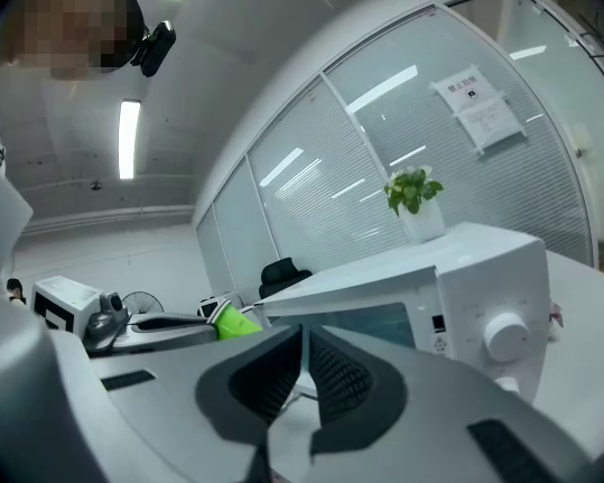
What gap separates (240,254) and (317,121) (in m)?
1.625

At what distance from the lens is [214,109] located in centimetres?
199.0

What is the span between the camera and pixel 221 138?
77.27 inches

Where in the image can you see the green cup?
(233, 323)

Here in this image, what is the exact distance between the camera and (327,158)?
1105mm

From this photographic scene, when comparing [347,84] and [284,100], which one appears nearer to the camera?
[347,84]

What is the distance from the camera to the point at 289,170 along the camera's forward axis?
1336 millimetres

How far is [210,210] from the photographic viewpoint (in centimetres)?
242.0

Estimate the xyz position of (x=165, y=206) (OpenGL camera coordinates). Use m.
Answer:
(-2.464, 0.617, -2.557)

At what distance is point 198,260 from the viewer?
2916 mm

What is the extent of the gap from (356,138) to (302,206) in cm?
62.9

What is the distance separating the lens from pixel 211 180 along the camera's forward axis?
2251mm

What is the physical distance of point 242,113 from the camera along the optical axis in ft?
5.327

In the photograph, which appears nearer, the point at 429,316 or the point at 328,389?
the point at 328,389

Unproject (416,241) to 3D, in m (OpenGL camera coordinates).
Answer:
(0.216, 0.000, -0.282)

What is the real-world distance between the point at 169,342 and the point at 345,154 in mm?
1191

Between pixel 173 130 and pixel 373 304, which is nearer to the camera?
pixel 373 304

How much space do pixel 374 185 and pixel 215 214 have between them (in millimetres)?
2173
